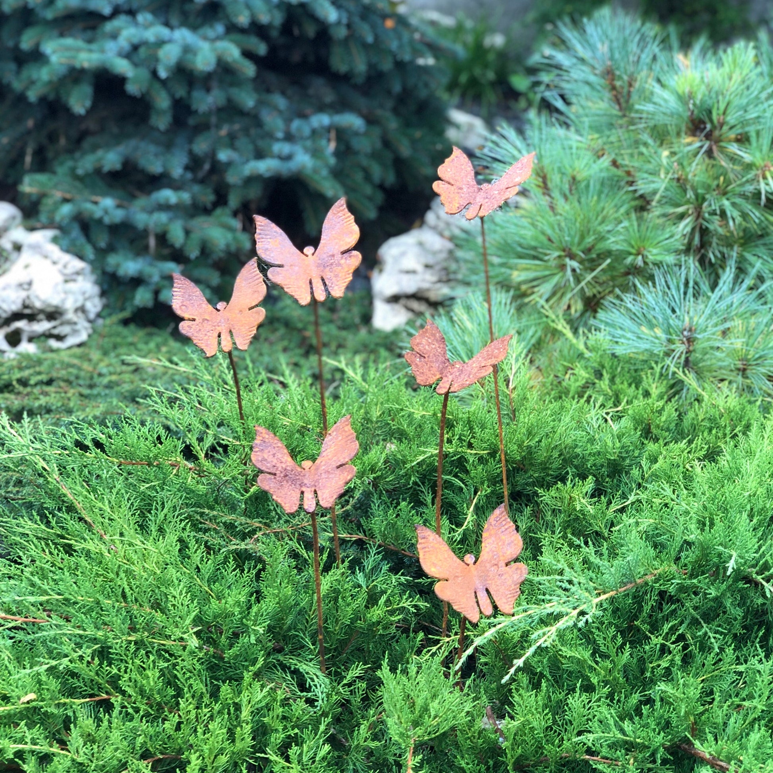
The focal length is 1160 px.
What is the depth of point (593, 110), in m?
1.62
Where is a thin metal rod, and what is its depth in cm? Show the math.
Pixel: (494, 372)
Endpoints: (482, 219), (508, 516)
Apparent span = sqrt((508 - 482)**2 + (516 - 219)**2) = 298 px
Physical span ~ 25.8 cm
Distance from the camera = focal length * physical span / apparent span = 1160 * 25.8 / 298 = 100.4 cm
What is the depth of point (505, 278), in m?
1.57
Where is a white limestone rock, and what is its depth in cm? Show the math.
Pixel: (414, 270)
Endpoints: (379, 329), (446, 214)
Apparent span = sqrt((446 - 379)**2 + (329 - 214)**2) = 133 px
Physical span ~ 21.5 cm
Distance from the camera = focal length * physical span / apparent span = 1160 * 21.5 / 133 = 187.5 cm
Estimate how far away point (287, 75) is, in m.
2.02
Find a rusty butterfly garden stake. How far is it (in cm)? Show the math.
Pixel: (314, 279)
Endpoints: (330, 208), (336, 560)
Apparent span = sqrt((336 - 330)**2 + (560 - 208)**2) = 352 px
Physical span ~ 27.7 cm
Distance from the camera = focal length * physical span / apparent span = 1160 * 27.7 / 352 = 91.3 cm
